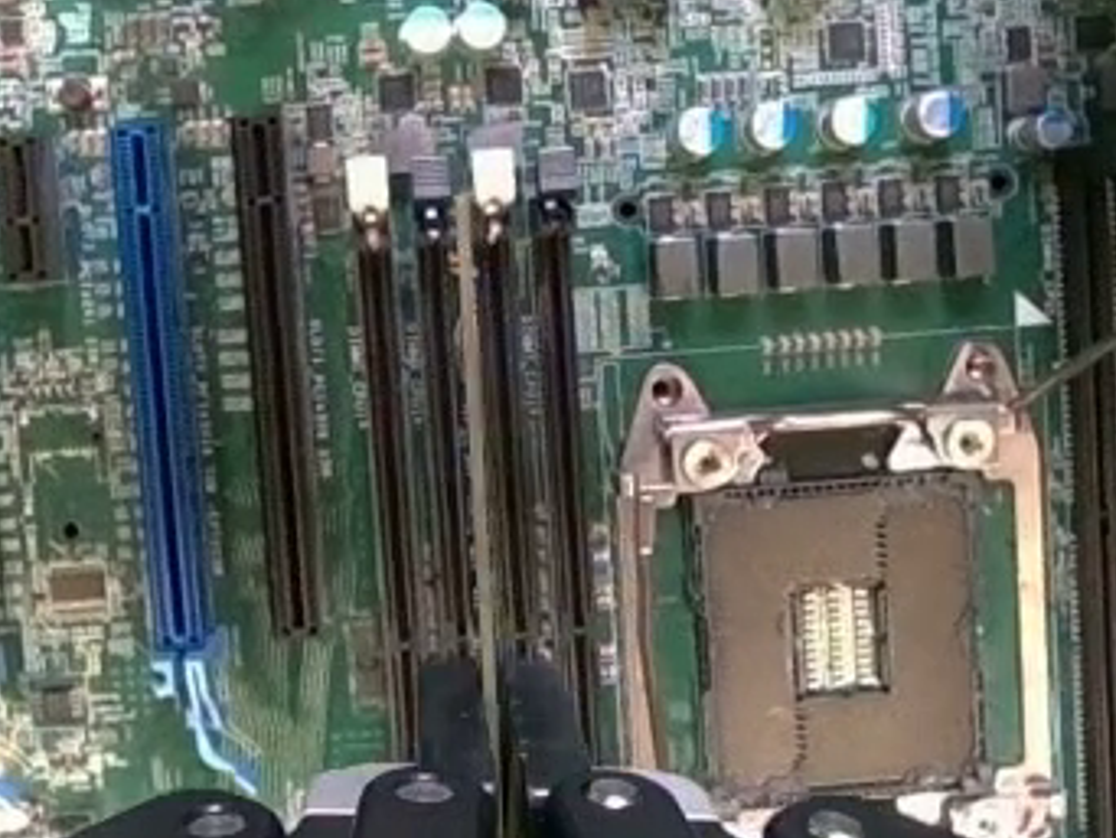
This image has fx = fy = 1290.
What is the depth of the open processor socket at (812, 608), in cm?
23.7
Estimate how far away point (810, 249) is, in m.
0.224
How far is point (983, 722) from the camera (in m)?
0.232
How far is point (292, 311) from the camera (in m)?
0.223
